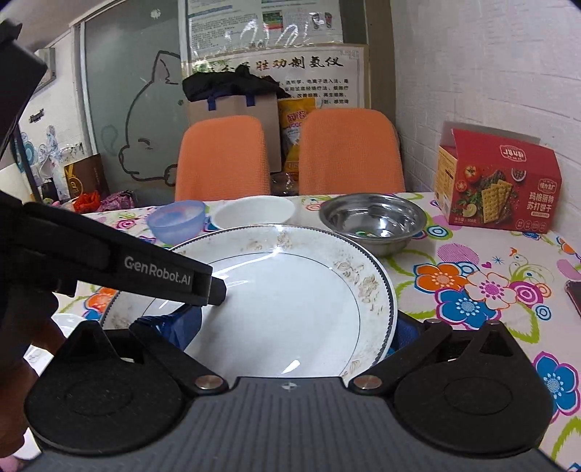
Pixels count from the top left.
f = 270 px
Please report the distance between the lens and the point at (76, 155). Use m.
1.418
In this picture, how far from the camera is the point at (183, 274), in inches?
3.9
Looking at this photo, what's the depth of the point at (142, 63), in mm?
1143
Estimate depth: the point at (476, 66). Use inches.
18.9
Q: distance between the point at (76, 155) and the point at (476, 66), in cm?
223.5
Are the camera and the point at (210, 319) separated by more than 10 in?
No
